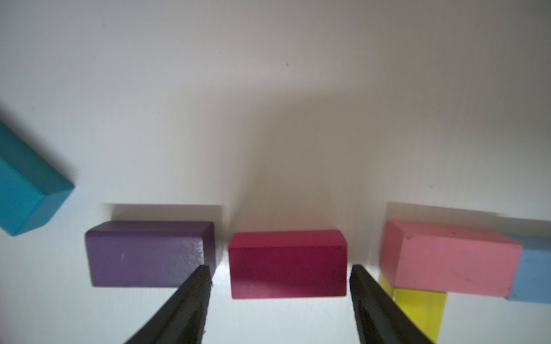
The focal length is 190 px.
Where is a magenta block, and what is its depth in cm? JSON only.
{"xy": [287, 253], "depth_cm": 9.4}
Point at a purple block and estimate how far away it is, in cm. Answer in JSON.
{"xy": [148, 256], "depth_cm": 9.7}
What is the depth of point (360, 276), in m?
0.090
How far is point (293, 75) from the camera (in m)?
0.099
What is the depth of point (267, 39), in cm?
9.7
